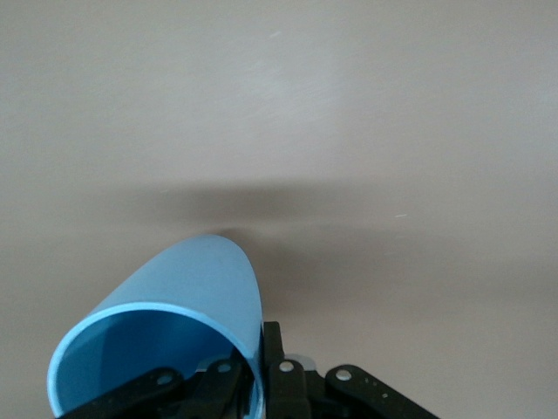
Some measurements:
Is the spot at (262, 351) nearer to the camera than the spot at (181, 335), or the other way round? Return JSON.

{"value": "spot at (262, 351)"}

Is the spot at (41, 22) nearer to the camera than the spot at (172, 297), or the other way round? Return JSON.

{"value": "spot at (172, 297)"}

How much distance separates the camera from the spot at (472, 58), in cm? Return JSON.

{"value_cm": 25.1}

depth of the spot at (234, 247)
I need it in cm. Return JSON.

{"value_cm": 24.7}

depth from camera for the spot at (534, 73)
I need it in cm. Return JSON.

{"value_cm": 25.6}

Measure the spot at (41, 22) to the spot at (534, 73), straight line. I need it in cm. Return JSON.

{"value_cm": 35.7}

